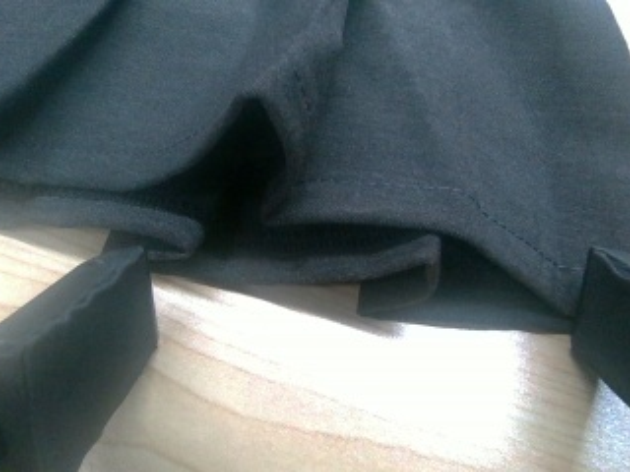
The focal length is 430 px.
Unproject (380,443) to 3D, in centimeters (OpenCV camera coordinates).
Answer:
(1.4, 4.3, 8.8)

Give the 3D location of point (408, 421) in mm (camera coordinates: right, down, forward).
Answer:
(20, 40, 90)

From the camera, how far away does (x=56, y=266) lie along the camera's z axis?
0.321 ft

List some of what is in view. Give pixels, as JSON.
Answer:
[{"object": "hem", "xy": [471, 225]}]

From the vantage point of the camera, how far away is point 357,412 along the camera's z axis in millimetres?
91

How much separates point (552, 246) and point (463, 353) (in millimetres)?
30

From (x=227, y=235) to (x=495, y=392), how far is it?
0.223ft

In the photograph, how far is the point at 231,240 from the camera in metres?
0.094

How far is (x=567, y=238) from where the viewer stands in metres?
0.090

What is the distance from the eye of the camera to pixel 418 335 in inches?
3.45

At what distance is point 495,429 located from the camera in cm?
8.9

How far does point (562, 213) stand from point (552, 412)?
0.043 meters

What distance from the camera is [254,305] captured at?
0.092 meters

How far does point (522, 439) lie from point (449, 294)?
0.034m

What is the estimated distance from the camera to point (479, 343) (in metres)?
0.087
